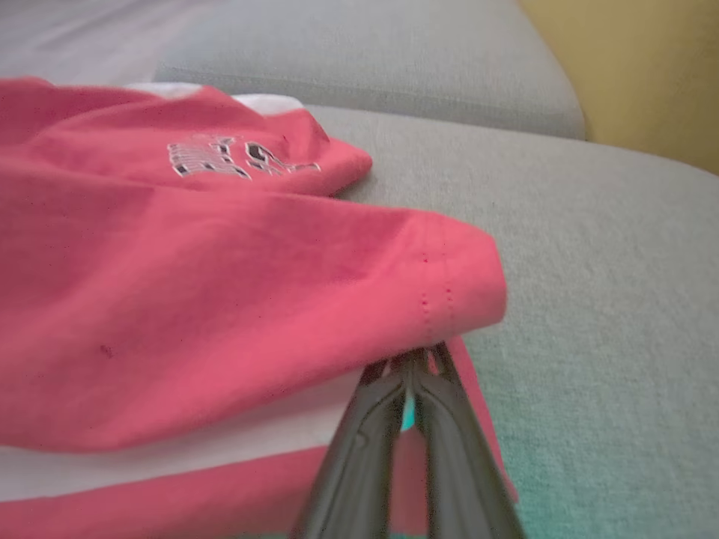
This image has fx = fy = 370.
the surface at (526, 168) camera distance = 26.4 cm
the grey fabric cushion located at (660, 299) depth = 17.2 cm
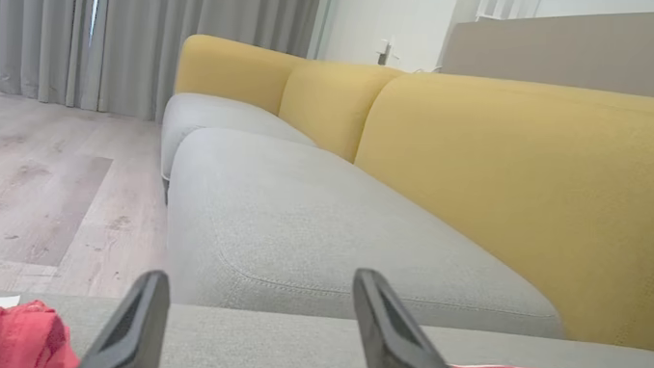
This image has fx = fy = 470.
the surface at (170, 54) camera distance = 333.8 cm
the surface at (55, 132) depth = 234.0 cm
